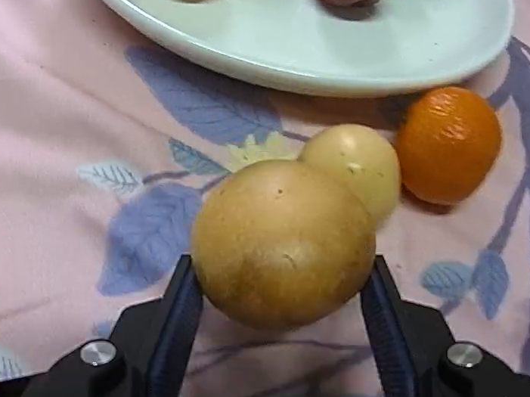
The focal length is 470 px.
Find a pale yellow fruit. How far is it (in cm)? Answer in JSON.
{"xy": [356, 163], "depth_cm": 14.9}
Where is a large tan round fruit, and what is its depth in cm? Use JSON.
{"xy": [284, 243], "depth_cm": 10.1}
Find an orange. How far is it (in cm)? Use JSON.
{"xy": [448, 146], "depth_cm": 16.2}
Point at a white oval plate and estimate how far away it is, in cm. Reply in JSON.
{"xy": [318, 46], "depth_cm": 21.4}
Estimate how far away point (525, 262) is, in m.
0.176
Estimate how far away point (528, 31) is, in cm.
27.7
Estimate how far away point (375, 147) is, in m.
0.155
